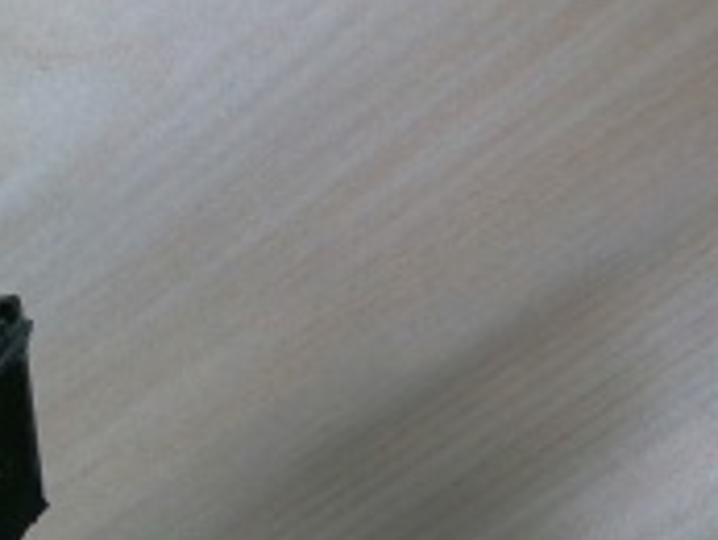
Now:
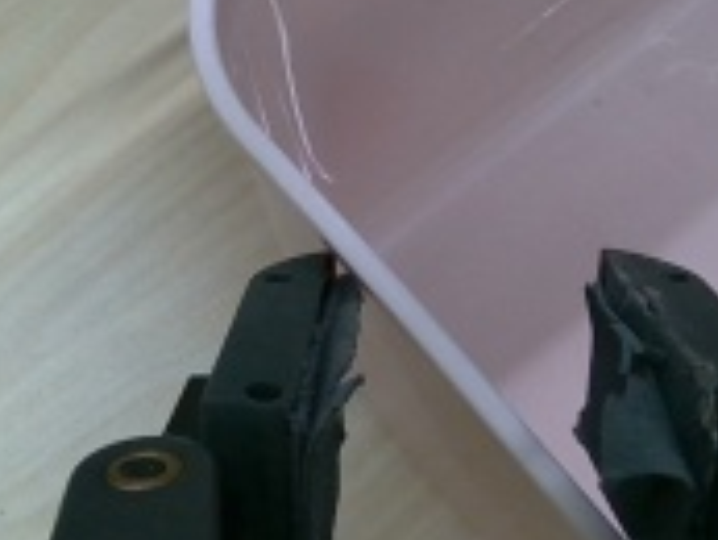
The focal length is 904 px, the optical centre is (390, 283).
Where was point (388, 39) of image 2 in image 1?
out of view
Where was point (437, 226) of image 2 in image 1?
out of view
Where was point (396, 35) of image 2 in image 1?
out of view
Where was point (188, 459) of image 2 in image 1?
on the gripper
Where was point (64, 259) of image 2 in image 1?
out of view
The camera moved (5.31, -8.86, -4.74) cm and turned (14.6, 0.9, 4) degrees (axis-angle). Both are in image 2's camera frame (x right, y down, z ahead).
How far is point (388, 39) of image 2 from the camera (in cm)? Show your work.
In image 1: out of view, so can't triangulate
Estimated depth ≈ 18.2 cm
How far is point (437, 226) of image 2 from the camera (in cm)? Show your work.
In image 1: out of view, so can't triangulate
Estimated depth ≈ 22.7 cm
